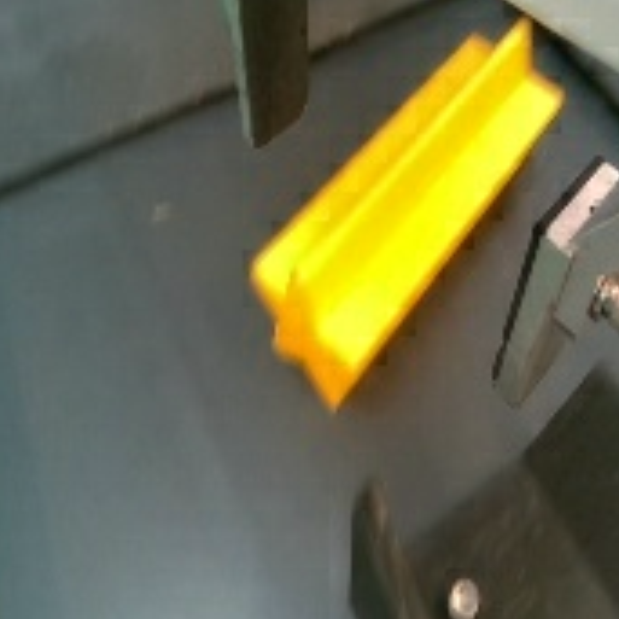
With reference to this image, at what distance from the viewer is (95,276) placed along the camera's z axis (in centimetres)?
26.6

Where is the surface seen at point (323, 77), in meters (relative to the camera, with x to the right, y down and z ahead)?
(0.009, -0.098, 0.323)

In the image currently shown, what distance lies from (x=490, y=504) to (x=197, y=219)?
0.167m

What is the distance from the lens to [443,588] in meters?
0.189

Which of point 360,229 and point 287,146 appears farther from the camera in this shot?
point 287,146

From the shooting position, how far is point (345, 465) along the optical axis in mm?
219

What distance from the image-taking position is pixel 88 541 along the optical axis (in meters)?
0.210

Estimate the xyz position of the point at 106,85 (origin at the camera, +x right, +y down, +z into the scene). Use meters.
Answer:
(-0.101, -0.084, 0.292)

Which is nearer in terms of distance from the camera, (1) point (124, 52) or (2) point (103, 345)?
(2) point (103, 345)

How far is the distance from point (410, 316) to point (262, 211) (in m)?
0.083

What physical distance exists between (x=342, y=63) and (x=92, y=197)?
147mm

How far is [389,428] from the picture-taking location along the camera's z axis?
0.225 metres

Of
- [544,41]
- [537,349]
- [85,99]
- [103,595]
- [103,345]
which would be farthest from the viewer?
[544,41]

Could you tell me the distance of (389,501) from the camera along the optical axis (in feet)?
0.694

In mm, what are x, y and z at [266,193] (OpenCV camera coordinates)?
(-21, -43, 285)

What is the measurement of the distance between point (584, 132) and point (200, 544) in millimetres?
249

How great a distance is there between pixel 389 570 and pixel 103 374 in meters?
0.152

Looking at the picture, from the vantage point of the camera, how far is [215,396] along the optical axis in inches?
9.25

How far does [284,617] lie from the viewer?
0.194 meters

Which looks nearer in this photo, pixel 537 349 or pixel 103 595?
pixel 537 349

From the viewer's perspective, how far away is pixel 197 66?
30.5 centimetres

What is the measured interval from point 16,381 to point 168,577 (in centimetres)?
9.5

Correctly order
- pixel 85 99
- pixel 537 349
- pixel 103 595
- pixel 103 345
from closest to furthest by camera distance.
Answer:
pixel 537 349 → pixel 103 595 → pixel 103 345 → pixel 85 99
